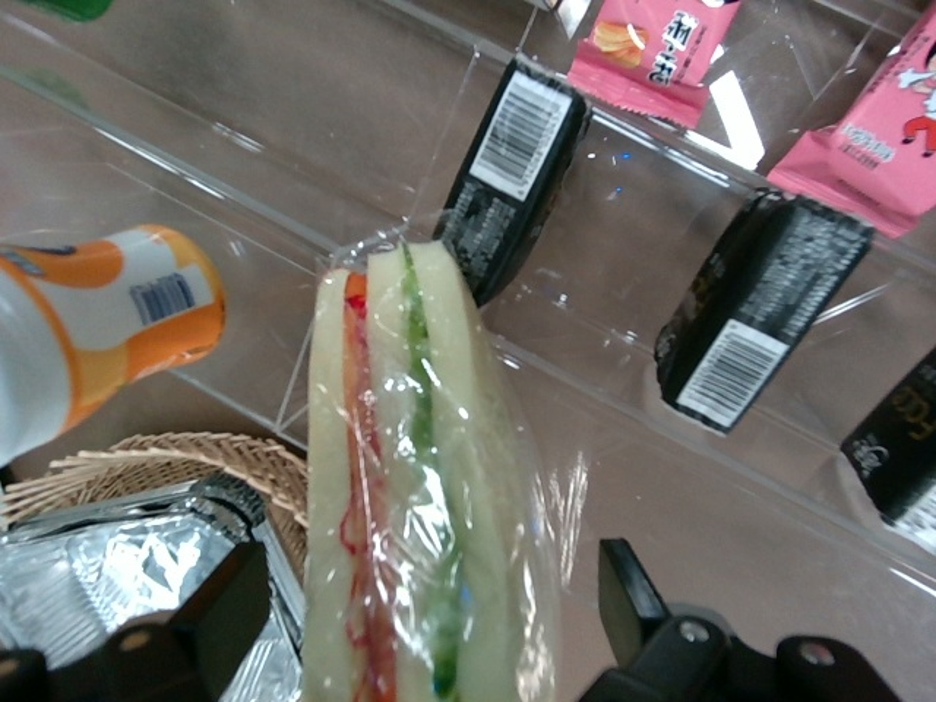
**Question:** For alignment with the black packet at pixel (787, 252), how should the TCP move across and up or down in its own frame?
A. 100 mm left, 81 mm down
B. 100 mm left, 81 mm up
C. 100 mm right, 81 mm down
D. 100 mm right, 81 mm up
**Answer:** D

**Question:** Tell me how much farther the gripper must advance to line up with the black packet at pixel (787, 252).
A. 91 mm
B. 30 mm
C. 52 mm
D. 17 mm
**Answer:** D

